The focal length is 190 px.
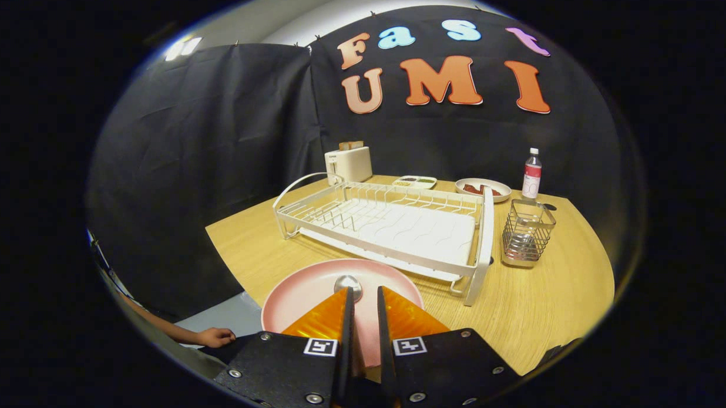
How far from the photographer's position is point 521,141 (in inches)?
19.66

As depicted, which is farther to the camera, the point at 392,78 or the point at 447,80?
the point at 392,78

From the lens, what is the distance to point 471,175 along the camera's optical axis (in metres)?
0.689

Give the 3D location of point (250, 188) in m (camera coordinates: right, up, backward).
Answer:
(-0.606, 0.103, -0.911)

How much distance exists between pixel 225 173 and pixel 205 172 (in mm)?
119

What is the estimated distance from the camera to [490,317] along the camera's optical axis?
15.9 centimetres

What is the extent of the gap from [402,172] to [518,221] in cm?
71.7

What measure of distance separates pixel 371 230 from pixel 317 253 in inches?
5.20

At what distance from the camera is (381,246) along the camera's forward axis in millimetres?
231

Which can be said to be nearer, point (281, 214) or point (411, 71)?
point (281, 214)

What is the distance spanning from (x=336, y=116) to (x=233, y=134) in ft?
1.915

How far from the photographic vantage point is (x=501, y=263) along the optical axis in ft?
0.800

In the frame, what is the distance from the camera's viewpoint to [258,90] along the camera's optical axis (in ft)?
2.500

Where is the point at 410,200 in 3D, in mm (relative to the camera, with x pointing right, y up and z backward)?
(140, 12, -551)

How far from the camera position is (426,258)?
7.74 inches

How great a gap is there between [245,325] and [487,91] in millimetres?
1901

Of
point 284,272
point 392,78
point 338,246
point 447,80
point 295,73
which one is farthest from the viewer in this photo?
point 295,73

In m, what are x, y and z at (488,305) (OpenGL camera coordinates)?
(0.165, -0.151, -0.178)

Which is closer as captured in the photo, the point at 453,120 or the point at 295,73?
the point at 453,120

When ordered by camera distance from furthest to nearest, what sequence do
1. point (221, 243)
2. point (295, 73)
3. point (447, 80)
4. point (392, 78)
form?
point (295, 73), point (392, 78), point (447, 80), point (221, 243)

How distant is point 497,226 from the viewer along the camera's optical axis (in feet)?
1.184

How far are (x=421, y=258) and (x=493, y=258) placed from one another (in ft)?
0.584

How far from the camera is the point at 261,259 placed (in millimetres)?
349
